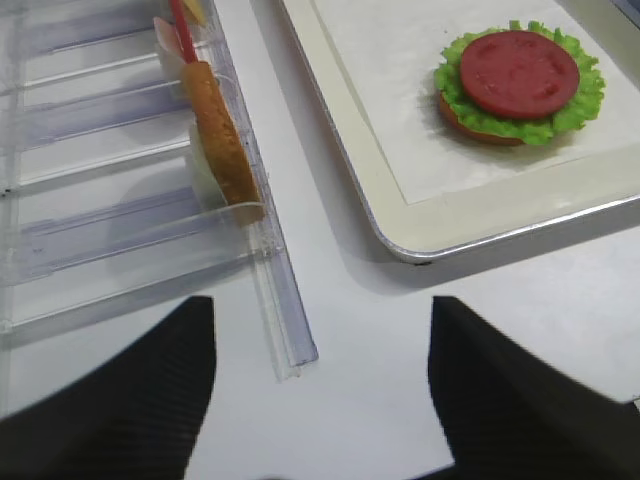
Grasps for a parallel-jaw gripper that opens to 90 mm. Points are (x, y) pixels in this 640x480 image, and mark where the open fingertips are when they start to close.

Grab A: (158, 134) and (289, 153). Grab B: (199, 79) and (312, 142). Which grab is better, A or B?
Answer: A

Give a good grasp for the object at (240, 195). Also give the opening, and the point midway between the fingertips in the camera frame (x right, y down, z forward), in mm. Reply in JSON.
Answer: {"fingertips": [[171, 169], [266, 117]], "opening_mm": 61, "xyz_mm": [-57, -42, 276]}

